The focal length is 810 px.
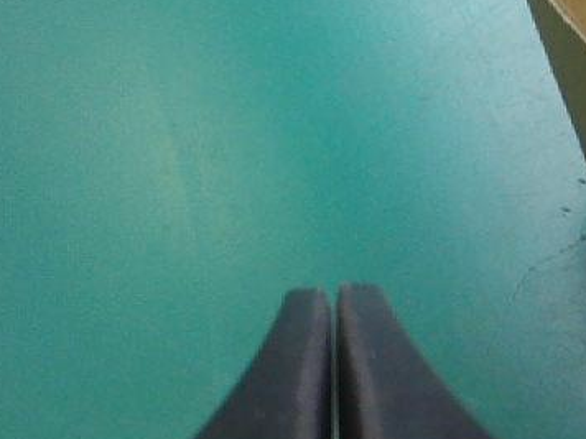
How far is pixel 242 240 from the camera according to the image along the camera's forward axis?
1.281 feet

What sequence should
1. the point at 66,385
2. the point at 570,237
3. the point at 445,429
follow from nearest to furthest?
the point at 445,429 → the point at 570,237 → the point at 66,385

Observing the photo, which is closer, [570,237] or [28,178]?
[570,237]

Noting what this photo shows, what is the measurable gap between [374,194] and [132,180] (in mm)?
131

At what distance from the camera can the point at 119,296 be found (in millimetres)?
408

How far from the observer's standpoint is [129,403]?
1.282 feet

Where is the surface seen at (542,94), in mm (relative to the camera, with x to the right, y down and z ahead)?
(110, -55, 353)

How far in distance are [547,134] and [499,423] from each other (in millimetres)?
122

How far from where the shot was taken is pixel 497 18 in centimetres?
37.0

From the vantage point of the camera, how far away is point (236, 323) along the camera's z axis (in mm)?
381

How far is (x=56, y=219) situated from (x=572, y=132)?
10.30 inches

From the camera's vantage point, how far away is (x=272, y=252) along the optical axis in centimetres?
38.3

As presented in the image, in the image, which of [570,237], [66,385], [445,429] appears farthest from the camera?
[66,385]

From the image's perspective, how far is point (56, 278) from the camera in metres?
0.424

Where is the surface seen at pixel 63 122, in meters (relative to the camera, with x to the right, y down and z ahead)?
(-0.126, -0.054, 0.450)

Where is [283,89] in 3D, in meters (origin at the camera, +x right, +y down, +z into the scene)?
(-0.005, -0.065, 0.403)

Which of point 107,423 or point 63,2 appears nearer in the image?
point 107,423

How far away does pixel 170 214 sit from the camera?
40.9 cm

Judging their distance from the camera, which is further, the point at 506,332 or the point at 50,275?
the point at 50,275

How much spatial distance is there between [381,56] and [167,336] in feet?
0.549

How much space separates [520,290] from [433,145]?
7.5 centimetres

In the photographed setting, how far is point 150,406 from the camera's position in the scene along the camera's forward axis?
386 mm

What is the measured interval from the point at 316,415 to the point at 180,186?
0.330m
